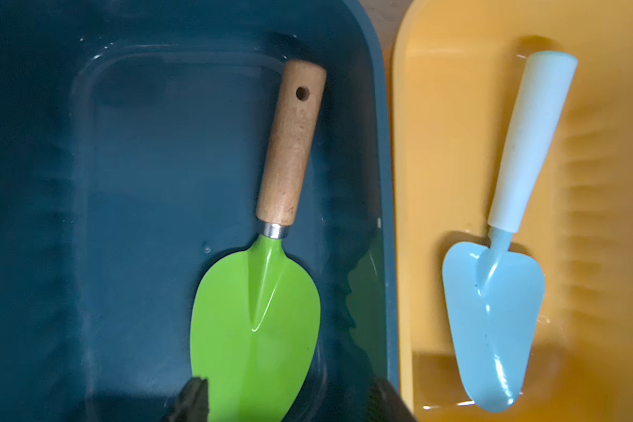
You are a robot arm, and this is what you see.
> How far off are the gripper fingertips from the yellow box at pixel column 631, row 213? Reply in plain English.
The yellow box at pixel column 631, row 213 is 229 mm away.
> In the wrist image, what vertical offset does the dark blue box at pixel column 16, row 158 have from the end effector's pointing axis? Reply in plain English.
Nudge it 31 mm up.
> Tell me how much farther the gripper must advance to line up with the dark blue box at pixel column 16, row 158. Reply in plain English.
Looks like 80 mm.
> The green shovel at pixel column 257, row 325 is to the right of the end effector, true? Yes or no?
no
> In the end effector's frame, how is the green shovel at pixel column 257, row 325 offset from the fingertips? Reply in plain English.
Shift 21 mm left, 62 mm down and 83 mm forward.
